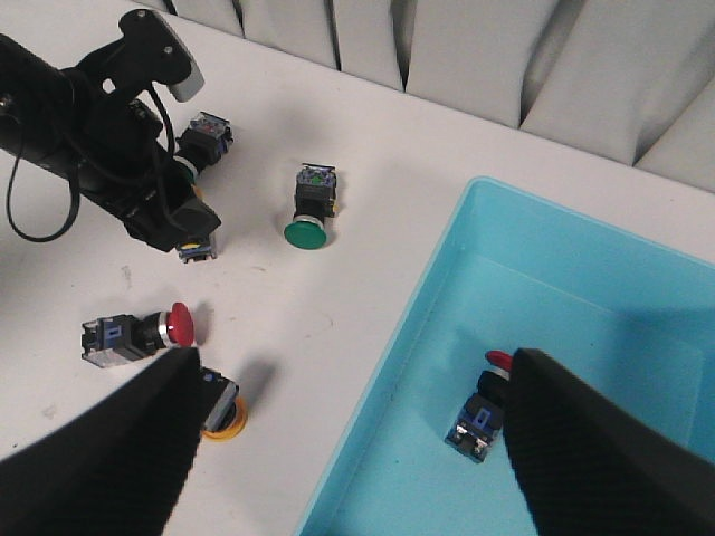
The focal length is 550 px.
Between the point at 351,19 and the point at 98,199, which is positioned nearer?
the point at 98,199

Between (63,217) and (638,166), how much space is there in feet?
1.853

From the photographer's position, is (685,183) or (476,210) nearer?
(476,210)

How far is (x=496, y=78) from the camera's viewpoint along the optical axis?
0.523 m

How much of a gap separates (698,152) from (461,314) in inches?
10.30

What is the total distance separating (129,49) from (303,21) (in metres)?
0.281

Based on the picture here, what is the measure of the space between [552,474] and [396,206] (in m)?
0.452

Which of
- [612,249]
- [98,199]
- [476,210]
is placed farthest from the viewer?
[476,210]

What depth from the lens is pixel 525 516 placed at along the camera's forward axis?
0.401 metres

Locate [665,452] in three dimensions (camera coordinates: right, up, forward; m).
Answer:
(0.042, -0.027, 0.076)

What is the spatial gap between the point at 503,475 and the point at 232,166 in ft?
1.229

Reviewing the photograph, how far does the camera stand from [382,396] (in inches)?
15.73

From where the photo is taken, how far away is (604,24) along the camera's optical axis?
422 mm

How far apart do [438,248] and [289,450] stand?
195 millimetres

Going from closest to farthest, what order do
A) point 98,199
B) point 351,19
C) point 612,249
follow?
point 98,199 < point 612,249 < point 351,19

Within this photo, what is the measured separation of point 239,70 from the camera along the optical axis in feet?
2.044

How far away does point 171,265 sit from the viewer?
0.504 meters

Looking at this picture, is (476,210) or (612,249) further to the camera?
(476,210)

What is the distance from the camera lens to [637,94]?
1.570ft

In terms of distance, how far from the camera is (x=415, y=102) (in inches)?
23.66

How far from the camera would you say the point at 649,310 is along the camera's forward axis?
1.478 feet

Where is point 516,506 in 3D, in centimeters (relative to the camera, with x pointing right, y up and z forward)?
(11.8, -18.3, 40.4)

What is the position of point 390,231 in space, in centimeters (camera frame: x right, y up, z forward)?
(3.5, 2.2, 52.5)
